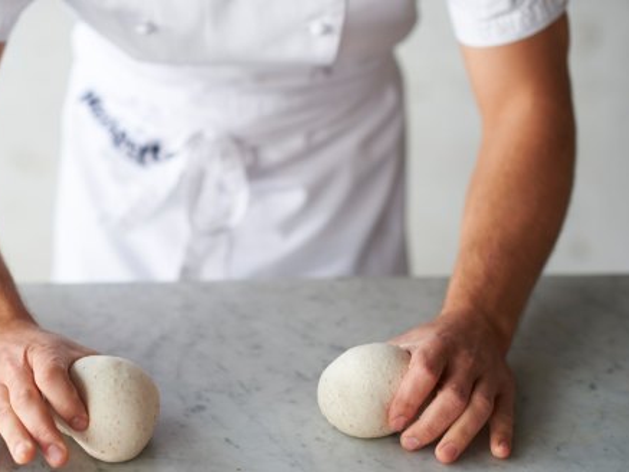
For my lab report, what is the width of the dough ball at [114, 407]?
Around 9.5 centimeters.

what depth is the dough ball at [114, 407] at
Around 142.2 centimeters.

